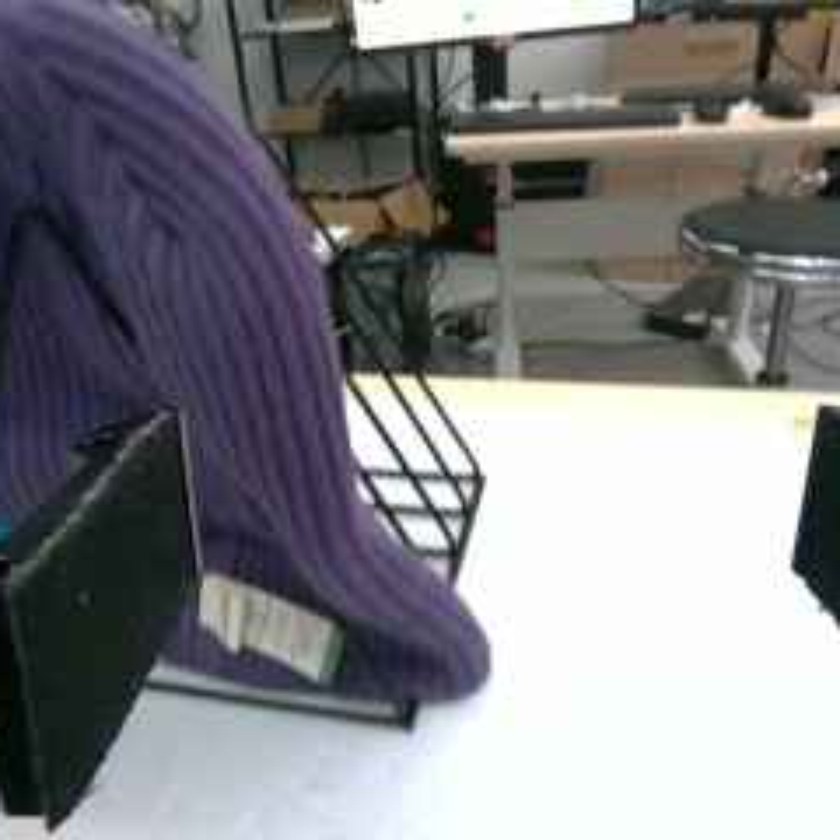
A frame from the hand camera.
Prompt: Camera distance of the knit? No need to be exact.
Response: ~18cm

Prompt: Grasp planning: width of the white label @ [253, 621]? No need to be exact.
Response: ~2cm

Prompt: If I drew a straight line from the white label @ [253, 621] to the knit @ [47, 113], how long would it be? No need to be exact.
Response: ~18cm

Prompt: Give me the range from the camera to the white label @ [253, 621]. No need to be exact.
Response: ~28cm

